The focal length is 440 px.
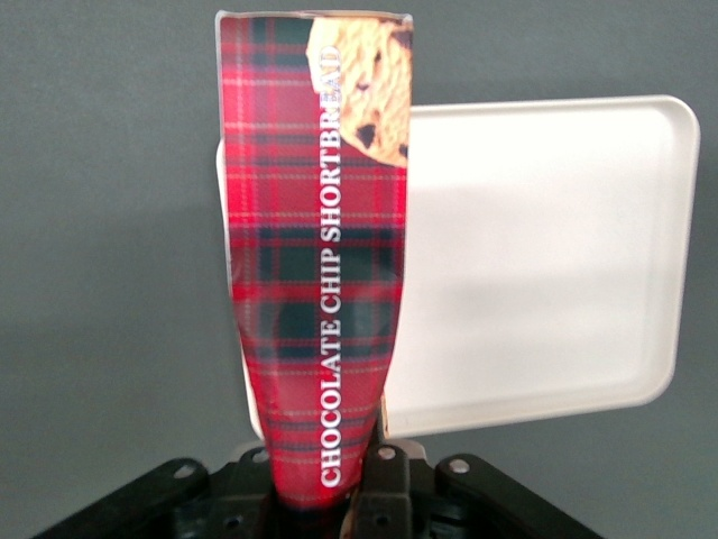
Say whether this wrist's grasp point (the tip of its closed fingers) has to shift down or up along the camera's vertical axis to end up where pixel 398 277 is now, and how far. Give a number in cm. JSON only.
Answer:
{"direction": "up", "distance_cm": 5.2}

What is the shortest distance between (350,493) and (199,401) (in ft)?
0.980

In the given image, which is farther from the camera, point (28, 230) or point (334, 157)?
point (28, 230)

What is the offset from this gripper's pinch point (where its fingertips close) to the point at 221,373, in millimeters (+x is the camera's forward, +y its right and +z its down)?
(195, -104, 28)

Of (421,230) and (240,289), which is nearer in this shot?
(240,289)

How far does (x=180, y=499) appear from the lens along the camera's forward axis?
10.3 cm

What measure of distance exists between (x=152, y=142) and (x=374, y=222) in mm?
285

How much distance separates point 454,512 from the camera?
0.336ft

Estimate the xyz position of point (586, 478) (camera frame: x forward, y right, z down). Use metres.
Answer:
(0.430, 0.222, 0.202)

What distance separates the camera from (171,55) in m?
0.303

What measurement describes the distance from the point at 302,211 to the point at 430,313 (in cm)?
29.5

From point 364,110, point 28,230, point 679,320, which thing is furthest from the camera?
point 679,320

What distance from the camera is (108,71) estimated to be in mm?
300

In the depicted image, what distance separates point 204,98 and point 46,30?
10.6 centimetres

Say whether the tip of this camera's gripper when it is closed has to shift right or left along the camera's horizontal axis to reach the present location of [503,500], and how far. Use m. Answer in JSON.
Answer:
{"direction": "right", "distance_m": 0.043}

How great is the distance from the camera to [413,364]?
0.378 m

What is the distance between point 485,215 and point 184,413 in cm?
29.9

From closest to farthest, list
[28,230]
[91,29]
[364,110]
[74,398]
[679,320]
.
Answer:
[364,110] < [91,29] < [28,230] < [74,398] < [679,320]

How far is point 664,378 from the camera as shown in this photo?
414 mm

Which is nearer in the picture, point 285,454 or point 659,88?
point 285,454

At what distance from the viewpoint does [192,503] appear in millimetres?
105

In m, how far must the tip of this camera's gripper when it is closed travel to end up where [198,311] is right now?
0.218

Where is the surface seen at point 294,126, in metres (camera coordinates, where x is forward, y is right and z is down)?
(0.084, -0.013, -0.029)

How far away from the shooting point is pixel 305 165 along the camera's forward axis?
0.085 meters

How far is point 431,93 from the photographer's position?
33.1 centimetres

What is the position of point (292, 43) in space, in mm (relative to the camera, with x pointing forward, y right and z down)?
(82, -13, -44)

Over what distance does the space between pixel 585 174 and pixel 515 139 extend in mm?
69
